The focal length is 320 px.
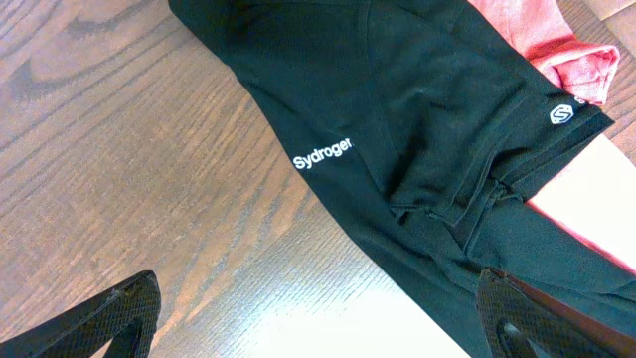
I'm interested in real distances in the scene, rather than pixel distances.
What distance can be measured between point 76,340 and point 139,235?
0.27 meters

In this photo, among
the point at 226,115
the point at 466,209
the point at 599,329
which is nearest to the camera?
the point at 599,329

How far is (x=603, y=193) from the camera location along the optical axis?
302mm

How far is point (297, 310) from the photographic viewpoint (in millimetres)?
310

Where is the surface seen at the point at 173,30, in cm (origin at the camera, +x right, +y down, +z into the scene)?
(-13.6, -14.2, 30.8)

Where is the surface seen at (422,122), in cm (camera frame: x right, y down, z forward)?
(9.8, -5.0, 29.4)

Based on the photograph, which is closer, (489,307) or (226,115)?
(489,307)

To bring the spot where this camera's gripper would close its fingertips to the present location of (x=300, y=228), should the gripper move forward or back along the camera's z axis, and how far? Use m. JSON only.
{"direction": "forward", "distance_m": 0.216}

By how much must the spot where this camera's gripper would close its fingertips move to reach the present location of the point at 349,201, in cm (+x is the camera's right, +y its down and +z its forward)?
(3.2, -1.3, 20.9)

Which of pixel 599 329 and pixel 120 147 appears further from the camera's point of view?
pixel 120 147

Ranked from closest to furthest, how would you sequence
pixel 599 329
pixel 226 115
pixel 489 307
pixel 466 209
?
pixel 599 329
pixel 489 307
pixel 466 209
pixel 226 115

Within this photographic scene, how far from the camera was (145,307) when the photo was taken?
0.299ft

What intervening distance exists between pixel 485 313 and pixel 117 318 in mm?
98

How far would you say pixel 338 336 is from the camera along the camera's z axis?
31.1 cm

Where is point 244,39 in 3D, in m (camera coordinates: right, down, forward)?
(-0.065, -0.128, 0.298)

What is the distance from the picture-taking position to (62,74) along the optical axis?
12.00 inches

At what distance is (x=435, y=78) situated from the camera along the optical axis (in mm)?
293

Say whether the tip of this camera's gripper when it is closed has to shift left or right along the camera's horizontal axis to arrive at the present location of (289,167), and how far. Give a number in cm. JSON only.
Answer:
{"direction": "left", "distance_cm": 2.4}

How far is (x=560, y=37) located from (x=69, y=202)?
488mm

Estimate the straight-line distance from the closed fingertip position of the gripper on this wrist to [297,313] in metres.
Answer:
0.24

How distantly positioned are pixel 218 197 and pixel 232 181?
0.02 metres

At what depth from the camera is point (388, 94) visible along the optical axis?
0.977 ft

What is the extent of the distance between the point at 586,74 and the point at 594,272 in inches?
7.07

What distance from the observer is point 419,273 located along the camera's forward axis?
0.30m

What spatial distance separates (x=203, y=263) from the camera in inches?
12.14

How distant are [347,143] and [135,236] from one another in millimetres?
220
